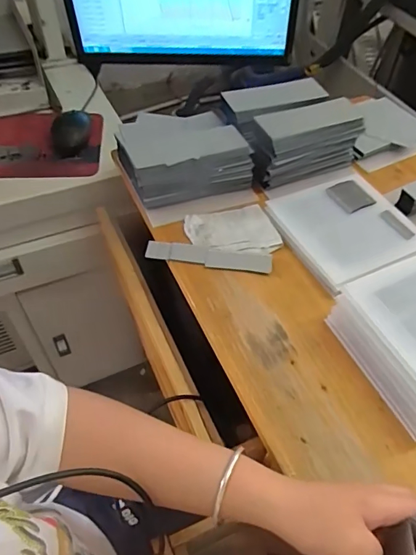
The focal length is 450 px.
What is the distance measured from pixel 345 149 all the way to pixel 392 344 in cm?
37.0

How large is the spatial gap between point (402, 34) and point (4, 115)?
158.0 centimetres

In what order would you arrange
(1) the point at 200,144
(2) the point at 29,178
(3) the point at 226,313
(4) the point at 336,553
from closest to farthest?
(4) the point at 336,553
(3) the point at 226,313
(1) the point at 200,144
(2) the point at 29,178

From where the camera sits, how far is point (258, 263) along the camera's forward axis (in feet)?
1.822

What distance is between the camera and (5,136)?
0.783m

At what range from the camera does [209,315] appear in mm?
510

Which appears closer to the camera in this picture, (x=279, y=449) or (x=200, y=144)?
(x=279, y=449)

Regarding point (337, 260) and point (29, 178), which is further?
point (29, 178)

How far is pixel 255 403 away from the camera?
0.448 m

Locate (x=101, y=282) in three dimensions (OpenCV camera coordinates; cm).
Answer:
(-20.8, 1.1, 89.4)

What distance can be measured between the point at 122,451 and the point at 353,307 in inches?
10.27

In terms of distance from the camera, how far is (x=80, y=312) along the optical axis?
94.0 centimetres

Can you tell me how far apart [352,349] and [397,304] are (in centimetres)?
6.8

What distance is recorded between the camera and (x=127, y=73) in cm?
212.2

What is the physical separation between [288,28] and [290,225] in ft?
1.948

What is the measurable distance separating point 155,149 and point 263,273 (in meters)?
0.214

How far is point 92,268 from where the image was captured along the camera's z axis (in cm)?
86.7

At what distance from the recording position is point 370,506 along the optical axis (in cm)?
31.0

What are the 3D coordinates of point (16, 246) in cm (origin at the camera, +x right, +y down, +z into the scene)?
(-30.9, -5.0, 74.4)

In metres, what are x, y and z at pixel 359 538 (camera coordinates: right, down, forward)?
(0.105, 0.181, 0.299)

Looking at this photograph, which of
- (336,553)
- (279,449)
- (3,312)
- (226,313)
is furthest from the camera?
(3,312)

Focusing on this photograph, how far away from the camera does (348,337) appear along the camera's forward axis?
470mm

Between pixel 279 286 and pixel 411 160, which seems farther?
pixel 411 160
